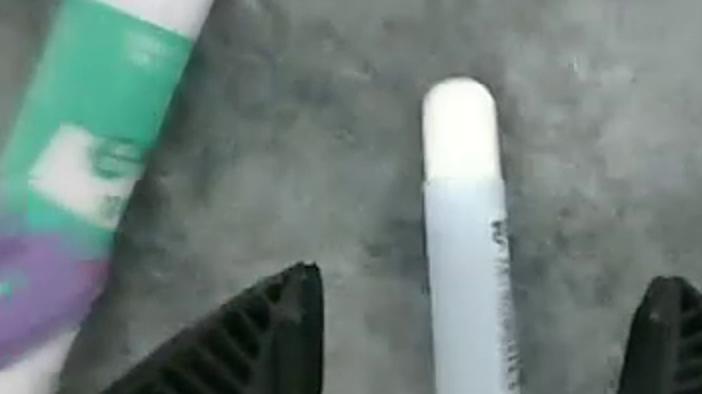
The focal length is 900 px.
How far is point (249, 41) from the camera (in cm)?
15.4
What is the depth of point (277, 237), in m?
0.15
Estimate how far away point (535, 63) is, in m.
0.15
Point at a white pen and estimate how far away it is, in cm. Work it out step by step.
Location: (465, 211)
Opposite edges: (434, 356), (516, 351)
Apparent size = sqrt((516 - 434)^2 + (356 - 351)^2) = 82 px
Actual size ≈ 1.3 cm
Depth = focal length * actual size / apparent size = 900 * 1.3 / 82 = 14.3 cm
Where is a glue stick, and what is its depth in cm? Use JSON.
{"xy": [103, 129], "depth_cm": 13.9}
